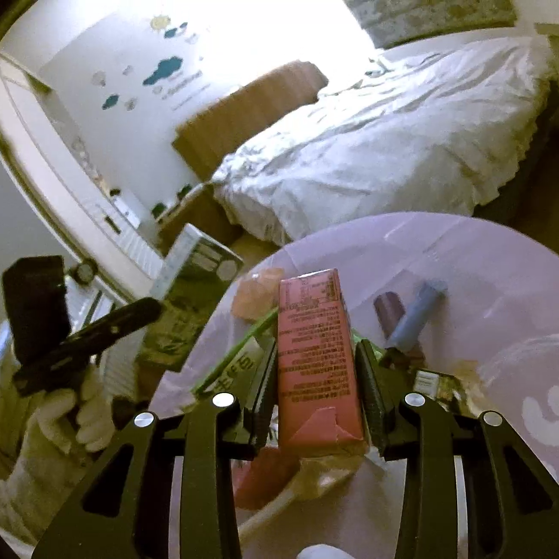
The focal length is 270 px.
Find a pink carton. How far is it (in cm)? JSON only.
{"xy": [320, 422], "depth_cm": 8.7}
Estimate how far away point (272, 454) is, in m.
0.148
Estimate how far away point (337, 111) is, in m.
1.554
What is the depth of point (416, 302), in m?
0.211
